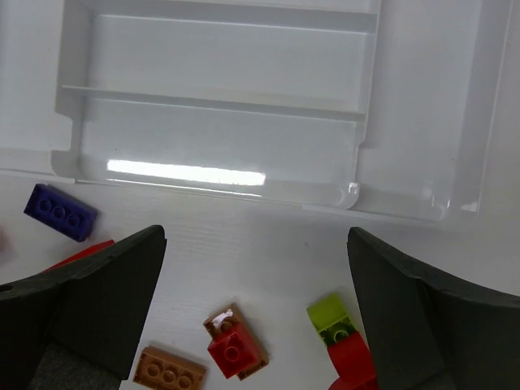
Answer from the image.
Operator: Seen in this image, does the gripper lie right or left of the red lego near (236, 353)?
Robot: right
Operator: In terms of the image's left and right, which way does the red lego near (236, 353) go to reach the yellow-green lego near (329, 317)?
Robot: right
